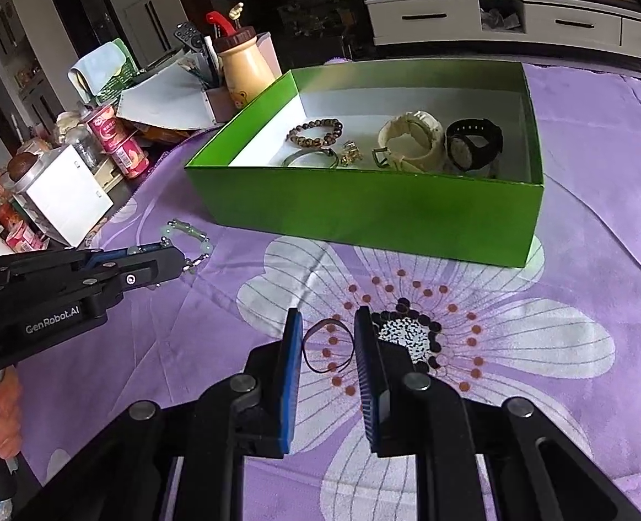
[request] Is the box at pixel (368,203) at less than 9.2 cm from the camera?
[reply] no
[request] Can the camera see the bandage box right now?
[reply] no
